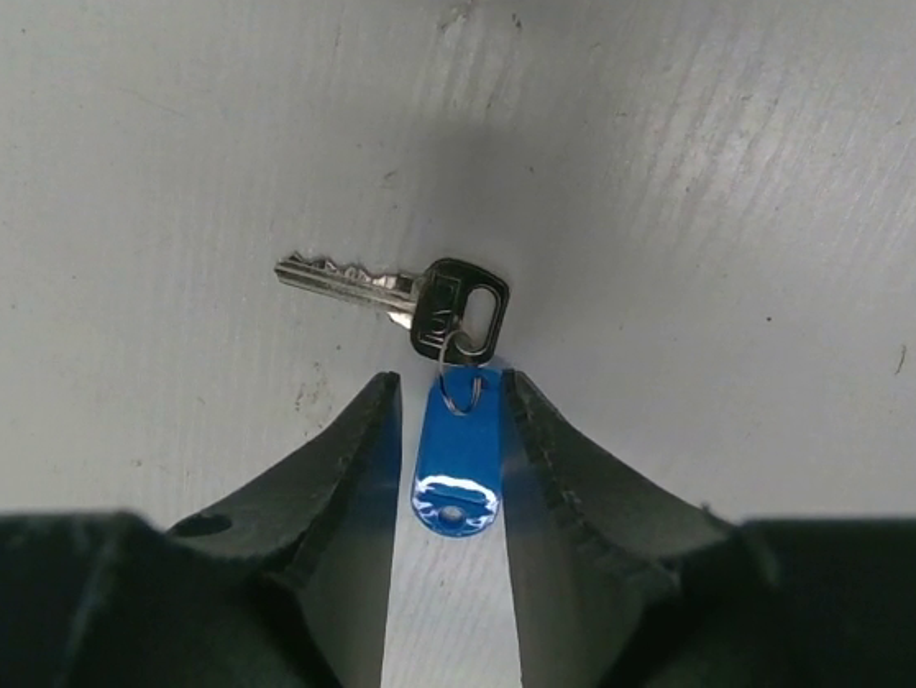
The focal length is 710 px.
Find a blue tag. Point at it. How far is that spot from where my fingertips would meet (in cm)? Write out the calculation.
Where the fingertips would meet: pixel (449, 384), depth ~ 14.9 cm
Blue tag: pixel (457, 483), depth ~ 14.2 cm
Forward = object depth - fingertip depth = 14.2 - 14.9 = -0.7 cm
Right of the fingertips ~ 0.2 cm
Down from the fingertips ~ 1.9 cm
Total distance = sqrt(forward**2 + right**2 + down**2) = sqrt((-0.7)**2 + 0.2**2 + 1.9**2) = 2.0 cm
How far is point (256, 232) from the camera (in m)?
0.162
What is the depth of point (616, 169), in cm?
14.7
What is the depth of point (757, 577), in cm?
3.2
